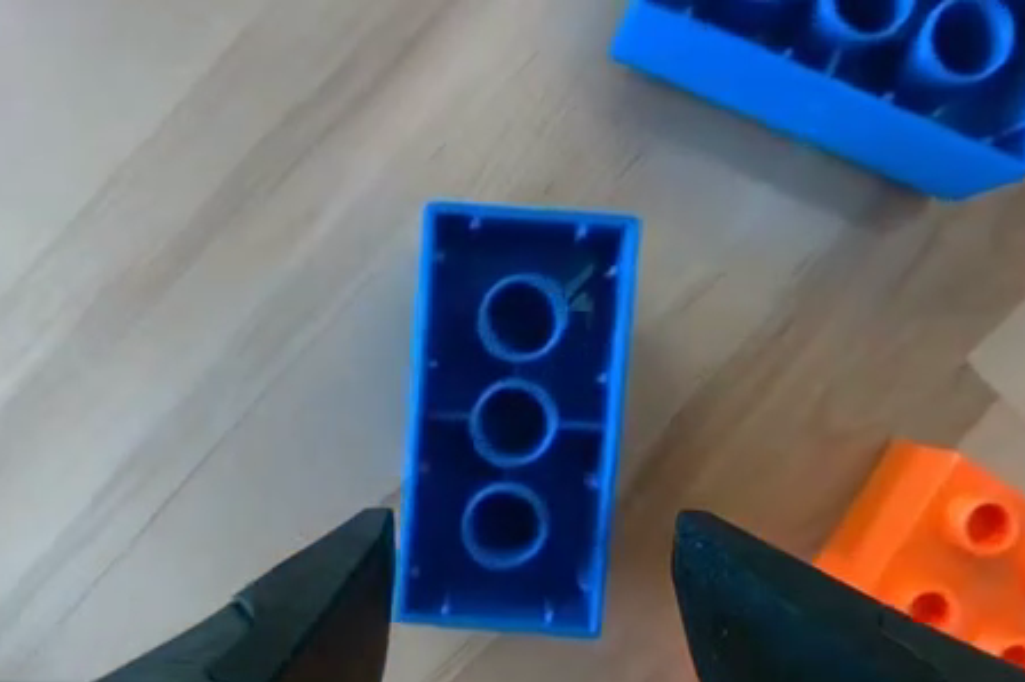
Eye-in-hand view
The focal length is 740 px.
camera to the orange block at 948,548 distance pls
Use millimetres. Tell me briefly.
The orange block at 948,548 has a depth from the camera of 114 millimetres.
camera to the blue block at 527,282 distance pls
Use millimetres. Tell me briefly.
The blue block at 527,282 has a depth from the camera of 108 millimetres.
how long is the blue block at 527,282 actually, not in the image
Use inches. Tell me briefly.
Along its longest axis, the blue block at 527,282 measures 2.5 inches.
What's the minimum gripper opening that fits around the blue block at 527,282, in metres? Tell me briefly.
The blue block at 527,282 is roughly 0.031 metres across.
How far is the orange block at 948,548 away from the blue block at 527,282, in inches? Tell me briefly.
Straight-line distance, the orange block at 948,548 to the blue block at 527,282: 3.0 inches.
